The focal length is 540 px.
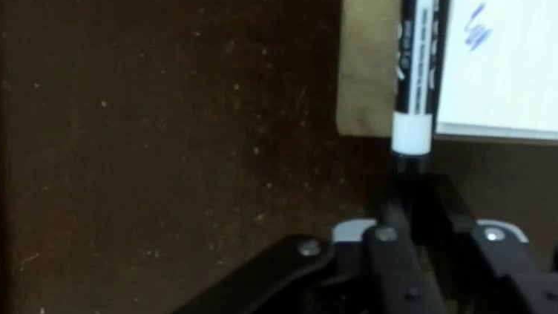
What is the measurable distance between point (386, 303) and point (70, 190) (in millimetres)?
134

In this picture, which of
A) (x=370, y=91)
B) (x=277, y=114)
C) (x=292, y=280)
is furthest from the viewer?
(x=277, y=114)

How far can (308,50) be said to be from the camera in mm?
175

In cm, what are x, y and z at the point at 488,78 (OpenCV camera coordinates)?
(6.0, -2.3, 15.3)

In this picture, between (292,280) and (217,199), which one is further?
(217,199)

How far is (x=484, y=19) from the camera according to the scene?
14.9 centimetres

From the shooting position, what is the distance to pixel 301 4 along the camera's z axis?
171 mm

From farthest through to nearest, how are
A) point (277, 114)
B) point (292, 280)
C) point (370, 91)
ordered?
point (277, 114) > point (370, 91) > point (292, 280)

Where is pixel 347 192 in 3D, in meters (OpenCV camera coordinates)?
(0.024, 0.012, 0.187)

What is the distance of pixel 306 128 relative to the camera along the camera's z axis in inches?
7.15

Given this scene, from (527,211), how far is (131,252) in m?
0.140

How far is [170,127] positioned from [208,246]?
4.4 cm

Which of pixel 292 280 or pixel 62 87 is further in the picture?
pixel 62 87

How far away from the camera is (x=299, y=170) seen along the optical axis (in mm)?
185

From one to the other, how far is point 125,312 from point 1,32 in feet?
0.346

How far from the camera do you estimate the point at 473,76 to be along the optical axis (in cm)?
15.3

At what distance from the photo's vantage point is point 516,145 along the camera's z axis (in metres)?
0.179

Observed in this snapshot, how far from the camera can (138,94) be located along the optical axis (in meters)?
0.182

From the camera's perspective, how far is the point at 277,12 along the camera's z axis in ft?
0.565

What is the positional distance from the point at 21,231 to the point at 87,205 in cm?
2.6

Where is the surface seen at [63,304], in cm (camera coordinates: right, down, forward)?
(-7.8, 5.4, 20.4)

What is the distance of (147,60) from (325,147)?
6.5 centimetres
